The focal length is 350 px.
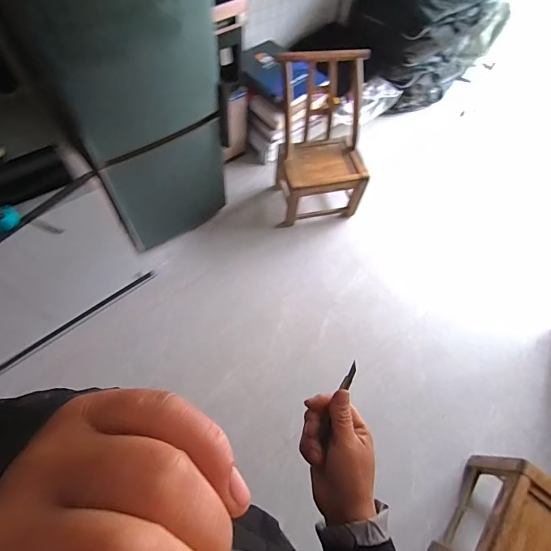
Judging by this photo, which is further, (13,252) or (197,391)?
(197,391)

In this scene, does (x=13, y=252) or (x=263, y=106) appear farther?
(x=263, y=106)

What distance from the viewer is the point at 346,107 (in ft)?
6.463

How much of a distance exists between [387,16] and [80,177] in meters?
1.895

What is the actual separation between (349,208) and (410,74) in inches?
37.61

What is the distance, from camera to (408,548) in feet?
4.481

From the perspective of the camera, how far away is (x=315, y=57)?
4.765 feet

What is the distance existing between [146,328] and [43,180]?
77.5 cm

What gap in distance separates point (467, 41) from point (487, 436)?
2.227 meters

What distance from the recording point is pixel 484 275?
1.856 meters

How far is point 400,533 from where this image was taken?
4.625 feet

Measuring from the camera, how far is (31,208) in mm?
987

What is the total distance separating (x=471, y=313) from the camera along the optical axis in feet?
5.774

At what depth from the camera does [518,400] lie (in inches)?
63.13

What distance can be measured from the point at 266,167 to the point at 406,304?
1.112 m

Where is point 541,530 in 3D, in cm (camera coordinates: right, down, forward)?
(78.6, 74.8, 111.1)

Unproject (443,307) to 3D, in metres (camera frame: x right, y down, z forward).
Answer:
(0.813, 0.152, 1.743)

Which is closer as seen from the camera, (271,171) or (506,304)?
(506,304)

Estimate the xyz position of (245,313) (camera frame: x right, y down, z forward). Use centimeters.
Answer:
(-14.6, 17.9, 170.2)

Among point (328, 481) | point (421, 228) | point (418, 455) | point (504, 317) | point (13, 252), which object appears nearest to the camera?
point (328, 481)

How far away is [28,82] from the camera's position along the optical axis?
1.125 metres

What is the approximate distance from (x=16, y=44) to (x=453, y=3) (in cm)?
194.9

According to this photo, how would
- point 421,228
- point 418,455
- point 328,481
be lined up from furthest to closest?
point 421,228, point 418,455, point 328,481
